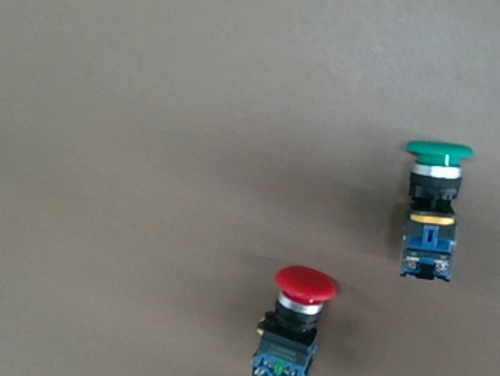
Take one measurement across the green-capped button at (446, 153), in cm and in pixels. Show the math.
Real span ≈ 3.4 cm
Edge pixels: (408, 151), (470, 155)
Apparent span = √((470 - 408)² + (155 - 151)²) = 62 px
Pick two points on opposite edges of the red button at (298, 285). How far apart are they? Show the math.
Real span ≈ 3.8 cm
Edge pixels: (277, 285), (335, 285)
Apparent span = 335 - 277 = 58 px
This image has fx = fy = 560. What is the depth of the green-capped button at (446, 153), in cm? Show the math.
Depth = focal length × real span / apparent span = 560 × 3.4 / 62 = 30.7 cm
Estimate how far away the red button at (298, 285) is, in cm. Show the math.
Depth = focal length × real span / apparent span = 560 × 3.8 / 58 = 36.7 cm
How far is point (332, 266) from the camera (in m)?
0.362
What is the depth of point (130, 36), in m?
0.352
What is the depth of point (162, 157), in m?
0.365
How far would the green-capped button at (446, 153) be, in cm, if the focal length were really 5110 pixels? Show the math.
Depth = focal length × real span / apparent span = 5110 × 3.4 / 62 = 280.2 cm
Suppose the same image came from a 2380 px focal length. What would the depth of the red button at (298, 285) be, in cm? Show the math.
Depth = focal length × real span / apparent span = 2380 × 3.8 / 58 = 155.9 cm
